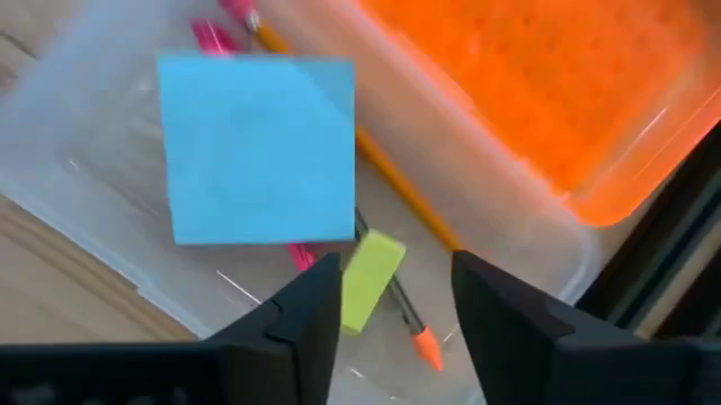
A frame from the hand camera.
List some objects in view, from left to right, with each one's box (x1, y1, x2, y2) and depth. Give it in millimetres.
- clear plastic bin: [0, 0, 600, 404], 159 mm
- pink pen: [192, 19, 315, 271], 159 mm
- yellow pencil: [255, 26, 462, 251], 163 mm
- green eraser: [341, 230, 407, 334], 164 mm
- black pencil: [355, 209, 443, 371], 193 mm
- orange plastic basket: [360, 0, 721, 225], 195 mm

